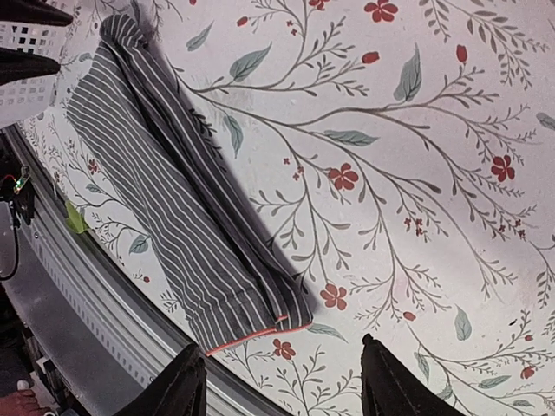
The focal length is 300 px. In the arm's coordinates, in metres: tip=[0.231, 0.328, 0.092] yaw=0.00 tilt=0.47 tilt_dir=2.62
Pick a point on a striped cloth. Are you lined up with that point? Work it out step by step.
Striped cloth: at (236, 294)
Spot straight below the gripper: (339, 266)
Offset right in the image ≈ -0.056 m
Offset up in the image ≈ -0.015 m
Image right, in the arm's axes = (cos(yaw), sin(yaw)) = (cos(0.00), sin(0.00)) = (1.000, 0.000)
Image up, in the arm's axes = (-sin(yaw), cos(yaw)) = (0.000, 1.000)
Move = offset right × image right + offset up × image up = -0.056 × (1.000, 0.000) + (-0.015) × (0.000, 1.000) = (-0.056, -0.015) m
Goal = tip + move = (0.231, 0.328) + (-0.056, -0.015) = (0.175, 0.313) m
Length of the move = √((-0.056)² + (-0.015)²) = 0.058 m
Lined up (within 0.02 m)? 0.058 ≥ 0.02, so no
